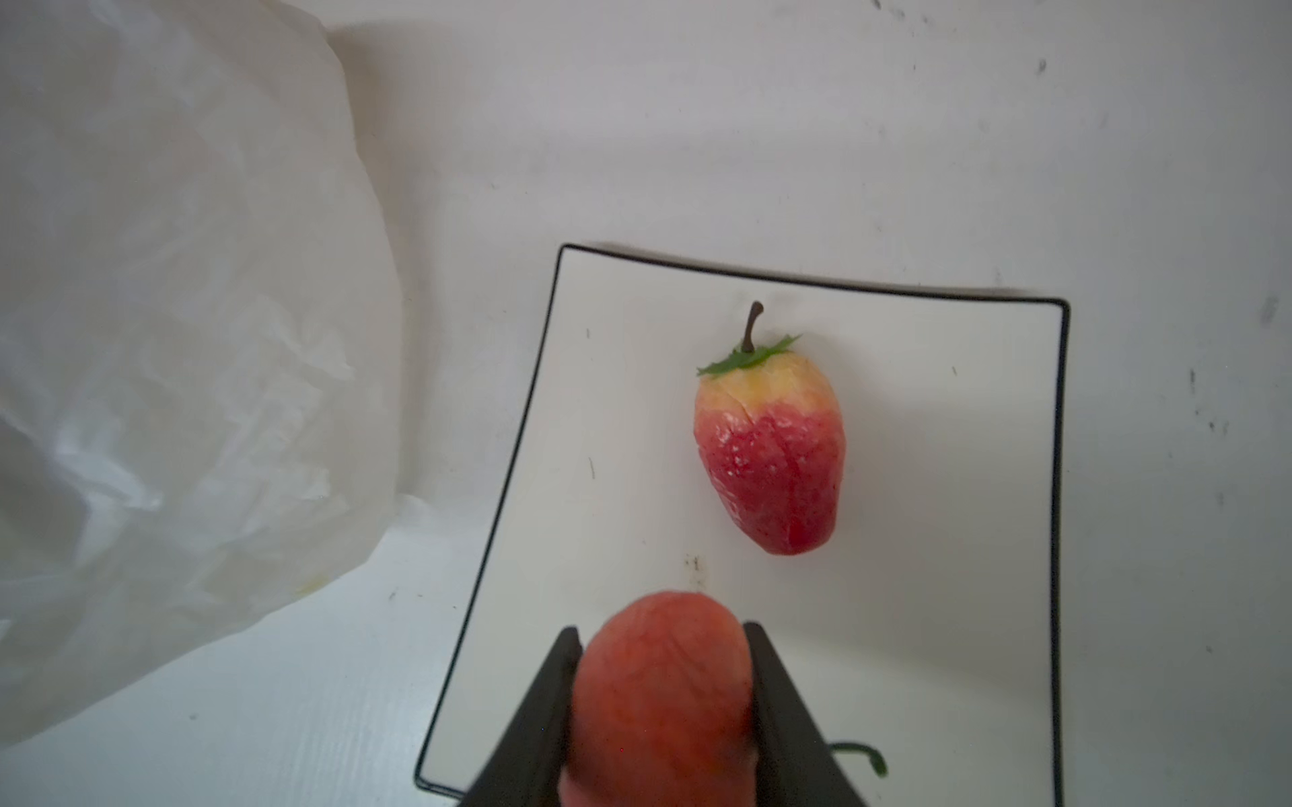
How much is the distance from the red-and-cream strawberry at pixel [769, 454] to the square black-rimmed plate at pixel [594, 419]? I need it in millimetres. 89
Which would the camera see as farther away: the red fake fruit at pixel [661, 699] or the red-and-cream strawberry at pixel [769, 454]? red-and-cream strawberry
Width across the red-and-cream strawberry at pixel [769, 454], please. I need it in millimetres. 50
